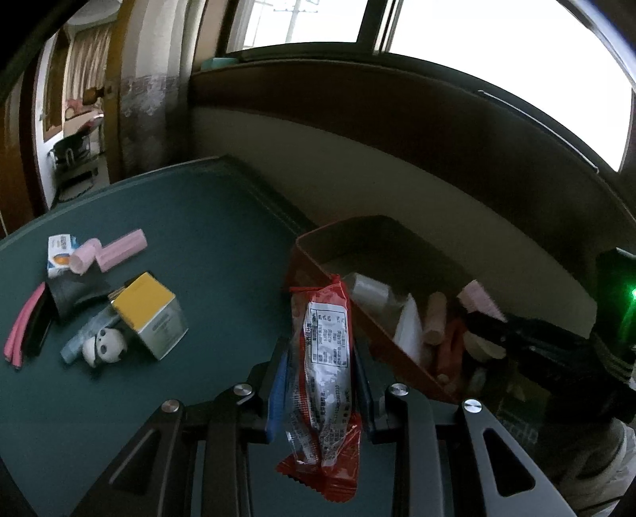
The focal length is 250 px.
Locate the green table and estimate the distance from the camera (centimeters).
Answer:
(207, 223), 31.3 centimeters

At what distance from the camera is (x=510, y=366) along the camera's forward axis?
196 millimetres

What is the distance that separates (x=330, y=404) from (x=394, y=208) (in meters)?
0.282

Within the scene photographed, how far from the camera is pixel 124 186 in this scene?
33.5 cm

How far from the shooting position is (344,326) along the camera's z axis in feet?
0.372

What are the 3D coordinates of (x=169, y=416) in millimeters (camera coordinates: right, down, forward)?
(-51, 47, 62)

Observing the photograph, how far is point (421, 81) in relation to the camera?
0.635ft

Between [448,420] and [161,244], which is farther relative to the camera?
[161,244]

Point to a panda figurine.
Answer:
(105, 344)

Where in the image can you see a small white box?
(60, 251)

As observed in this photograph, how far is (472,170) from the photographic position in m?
0.213

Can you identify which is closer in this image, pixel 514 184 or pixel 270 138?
pixel 514 184

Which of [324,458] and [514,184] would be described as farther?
[514,184]

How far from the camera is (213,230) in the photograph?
12.04 inches

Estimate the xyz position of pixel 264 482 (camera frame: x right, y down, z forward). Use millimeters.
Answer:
(-41, 145, 126)

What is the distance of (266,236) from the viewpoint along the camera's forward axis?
32.1cm

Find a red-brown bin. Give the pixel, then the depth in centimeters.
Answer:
(318, 247), 26.1 centimeters

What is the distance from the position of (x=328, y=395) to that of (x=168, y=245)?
0.278 meters

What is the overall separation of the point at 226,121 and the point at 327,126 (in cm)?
31.1

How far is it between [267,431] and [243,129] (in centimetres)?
54.3

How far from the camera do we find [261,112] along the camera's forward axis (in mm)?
376

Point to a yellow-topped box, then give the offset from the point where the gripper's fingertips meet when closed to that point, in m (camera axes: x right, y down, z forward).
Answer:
(151,314), offset (-0.125, -0.008, 0.018)
